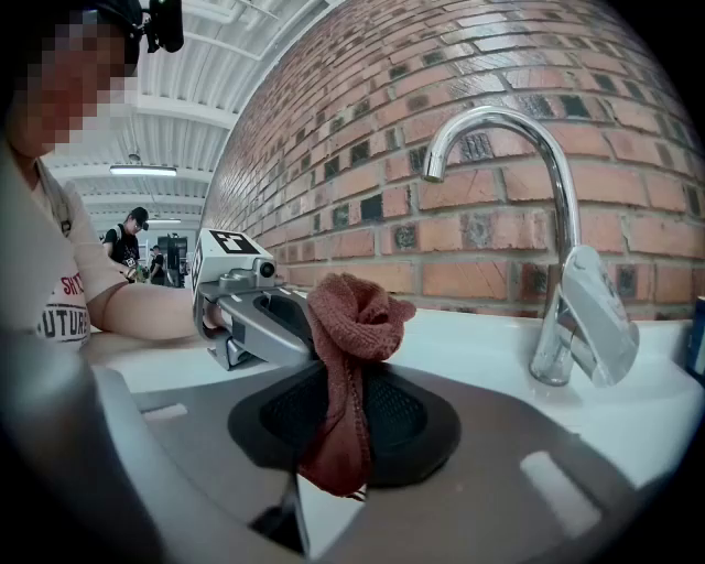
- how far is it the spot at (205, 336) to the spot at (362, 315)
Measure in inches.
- 7 inches or so.
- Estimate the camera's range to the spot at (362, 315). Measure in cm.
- It's roughly 10 centimetres from the lens.
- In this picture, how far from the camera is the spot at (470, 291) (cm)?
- About 19 centimetres.
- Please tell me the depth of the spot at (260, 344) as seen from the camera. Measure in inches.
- 4 inches.
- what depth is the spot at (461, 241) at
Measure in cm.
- 20 centimetres.
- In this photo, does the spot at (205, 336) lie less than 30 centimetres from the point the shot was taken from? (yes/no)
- Yes
